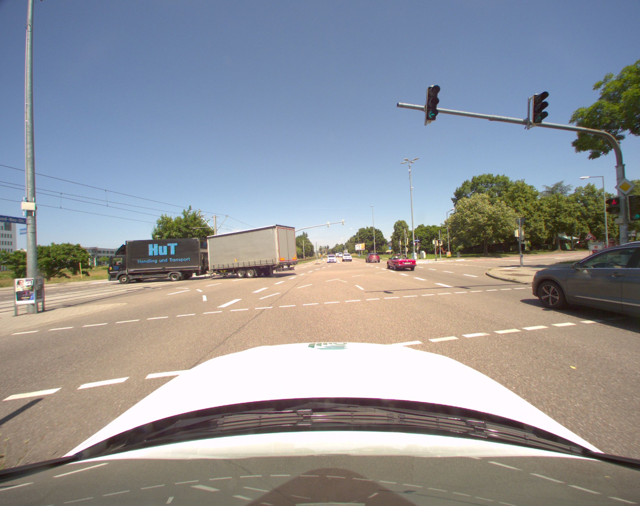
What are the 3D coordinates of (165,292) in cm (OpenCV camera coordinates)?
(-828, 212, 1245)

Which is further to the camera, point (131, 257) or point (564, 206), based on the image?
point (564, 206)

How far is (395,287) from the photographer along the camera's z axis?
1041 centimetres

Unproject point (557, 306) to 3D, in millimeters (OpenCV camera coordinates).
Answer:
(5727, 1327, 5878)

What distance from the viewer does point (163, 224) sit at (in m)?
35.4

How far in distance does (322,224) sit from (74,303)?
94.4ft

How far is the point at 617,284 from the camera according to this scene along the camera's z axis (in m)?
4.64

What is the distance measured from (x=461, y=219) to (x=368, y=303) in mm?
44408

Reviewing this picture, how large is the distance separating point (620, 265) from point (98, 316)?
1319 centimetres

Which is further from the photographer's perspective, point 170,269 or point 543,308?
point 170,269

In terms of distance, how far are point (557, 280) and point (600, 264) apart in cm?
114

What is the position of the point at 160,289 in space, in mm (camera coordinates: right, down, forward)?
(-10105, 2302, 14722)

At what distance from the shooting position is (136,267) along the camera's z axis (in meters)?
20.8

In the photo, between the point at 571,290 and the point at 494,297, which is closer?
the point at 571,290

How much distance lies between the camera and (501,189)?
57.8 meters

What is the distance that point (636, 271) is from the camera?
4343 millimetres

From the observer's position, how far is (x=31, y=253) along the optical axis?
8443mm

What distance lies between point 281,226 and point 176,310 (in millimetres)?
10896

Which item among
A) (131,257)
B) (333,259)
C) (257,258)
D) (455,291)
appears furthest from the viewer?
(333,259)

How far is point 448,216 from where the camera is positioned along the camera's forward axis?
43.6 m

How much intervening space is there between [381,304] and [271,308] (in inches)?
126

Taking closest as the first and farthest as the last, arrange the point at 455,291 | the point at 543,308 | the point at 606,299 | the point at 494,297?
1. the point at 606,299
2. the point at 543,308
3. the point at 494,297
4. the point at 455,291

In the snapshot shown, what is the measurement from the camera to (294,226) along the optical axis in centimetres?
1906
